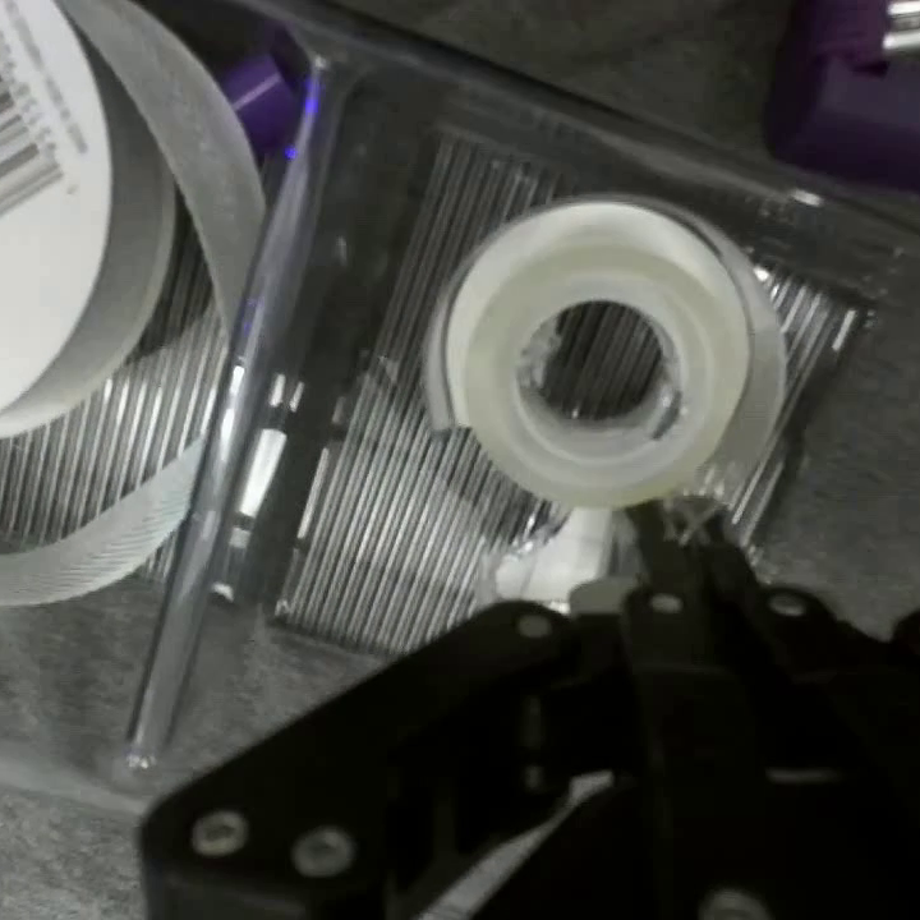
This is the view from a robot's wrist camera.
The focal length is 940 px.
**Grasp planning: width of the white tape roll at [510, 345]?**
about 6.5 centimetres

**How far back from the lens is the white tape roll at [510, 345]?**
about 16.1 centimetres

